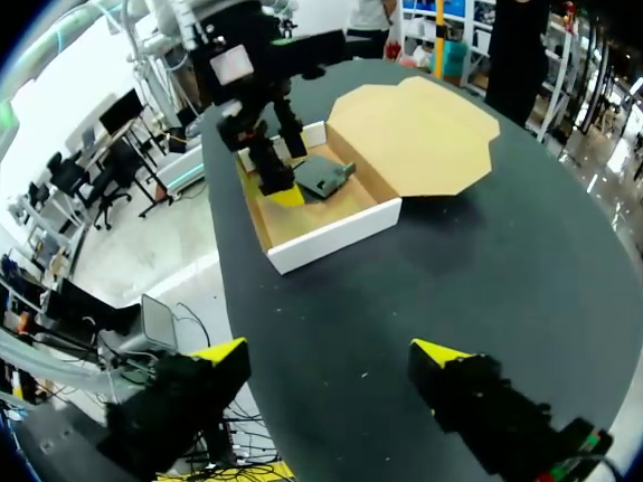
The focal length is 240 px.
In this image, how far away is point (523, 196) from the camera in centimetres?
25.9

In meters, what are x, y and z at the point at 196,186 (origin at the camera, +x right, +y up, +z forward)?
(-0.998, 0.447, 1.647)

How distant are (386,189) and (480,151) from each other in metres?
0.124

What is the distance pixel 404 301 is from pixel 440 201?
144 millimetres

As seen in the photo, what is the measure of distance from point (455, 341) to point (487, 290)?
0.225 ft

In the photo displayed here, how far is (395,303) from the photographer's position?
0.691ft

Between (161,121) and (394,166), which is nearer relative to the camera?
(394,166)

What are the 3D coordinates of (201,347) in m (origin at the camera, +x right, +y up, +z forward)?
(-0.535, -0.463, 0.865)

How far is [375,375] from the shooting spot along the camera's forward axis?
177 millimetres

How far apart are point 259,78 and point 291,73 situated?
0.079 feet

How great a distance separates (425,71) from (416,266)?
9.955ft

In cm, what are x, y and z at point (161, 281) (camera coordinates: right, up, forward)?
(-97.2, -23.0, 116.7)

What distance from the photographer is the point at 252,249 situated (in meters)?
0.270

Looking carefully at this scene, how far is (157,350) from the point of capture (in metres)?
0.769

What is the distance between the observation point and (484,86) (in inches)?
70.44

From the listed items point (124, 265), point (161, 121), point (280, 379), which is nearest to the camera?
point (280, 379)

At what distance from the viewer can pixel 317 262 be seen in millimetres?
248

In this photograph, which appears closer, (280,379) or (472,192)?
(280,379)

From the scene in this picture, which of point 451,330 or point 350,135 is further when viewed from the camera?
point 350,135

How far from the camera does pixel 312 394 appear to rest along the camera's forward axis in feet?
0.573

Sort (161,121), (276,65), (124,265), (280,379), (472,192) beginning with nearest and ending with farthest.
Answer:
(276,65)
(280,379)
(472,192)
(124,265)
(161,121)

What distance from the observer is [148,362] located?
738 millimetres

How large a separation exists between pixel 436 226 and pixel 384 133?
133mm
